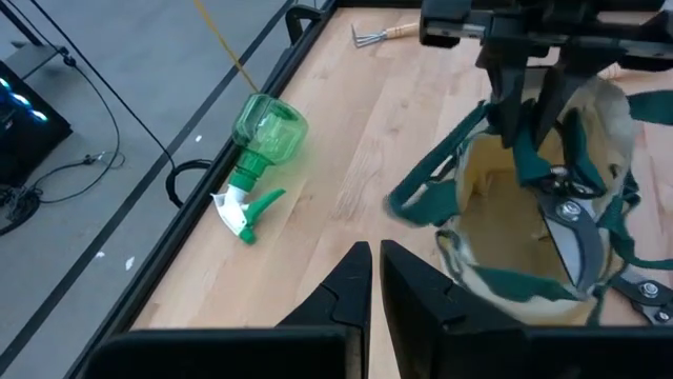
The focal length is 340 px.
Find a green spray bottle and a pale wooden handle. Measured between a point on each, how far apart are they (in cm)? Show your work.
Green spray bottle: pixel (271, 126), depth: about 41.3 cm
Pale wooden handle: pixel (405, 31), depth: about 58.3 cm
Gap in the image plane: about 27.8 cm
Depth gap = 58.3 - 41.3 = 17.0 cm
Straight-line distance = sqrt(gap in the image plane^2 + depth gap^2) = sqrt(27.8^2 + 17.0^2) = 32.6 cm
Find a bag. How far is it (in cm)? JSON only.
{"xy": [527, 205], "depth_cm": 22.5}
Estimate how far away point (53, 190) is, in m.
1.79
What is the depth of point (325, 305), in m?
0.07
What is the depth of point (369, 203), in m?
0.40
